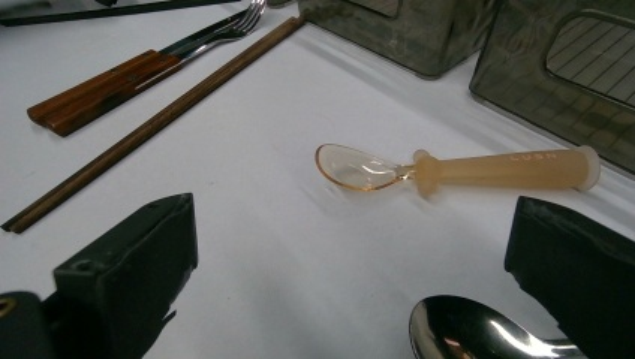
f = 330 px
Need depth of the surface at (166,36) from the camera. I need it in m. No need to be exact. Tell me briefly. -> The distance from the camera to the surface at (166,36) is 0.29 m.
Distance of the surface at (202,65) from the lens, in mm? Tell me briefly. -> Along the camera's viewing axis, the surface at (202,65) is 255 mm out.
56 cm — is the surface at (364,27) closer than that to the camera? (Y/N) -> Y
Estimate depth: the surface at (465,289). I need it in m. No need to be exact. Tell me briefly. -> The estimated depth of the surface at (465,289) from the camera is 0.13 m.
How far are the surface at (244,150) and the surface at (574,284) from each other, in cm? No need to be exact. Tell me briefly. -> Taking depth into account, the surface at (244,150) and the surface at (574,284) are 16 cm apart.
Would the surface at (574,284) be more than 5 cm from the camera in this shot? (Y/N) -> Y
